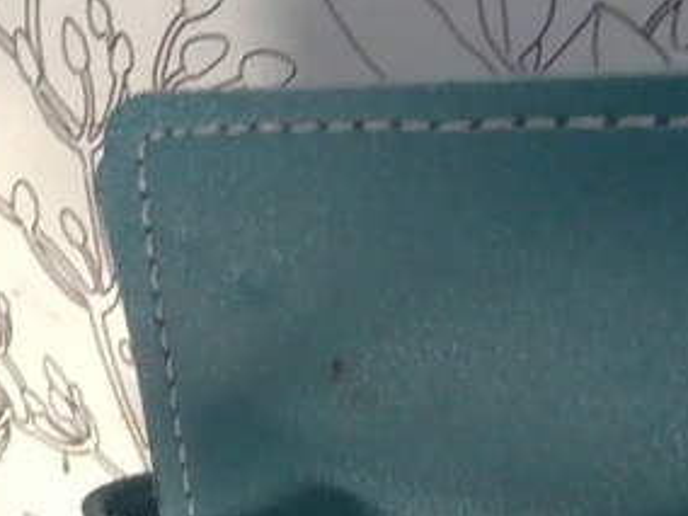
Estimate how far from the lens the point at <492, 316> is.
~7.9 cm.
How far does the camera sit from the point at <192, 64>?
~10.7 cm.
Estimate how far the point at <192, 64> lies from the point at <367, 127> in the physical scene.
~3.4 cm.
How far away does the point at <347, 509> sit from the point where this was shot?
~9.1 cm.
